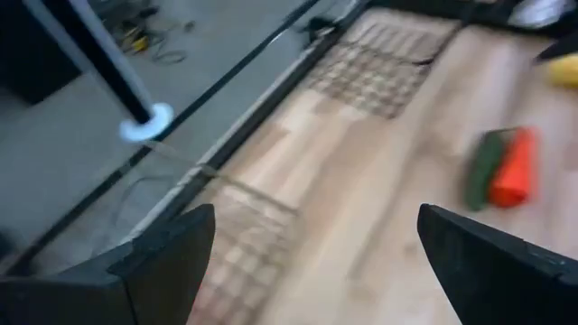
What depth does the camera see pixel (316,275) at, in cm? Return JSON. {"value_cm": 33}
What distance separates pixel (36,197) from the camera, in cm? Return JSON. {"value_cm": 153}
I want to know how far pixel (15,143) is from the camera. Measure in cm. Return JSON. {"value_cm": 181}
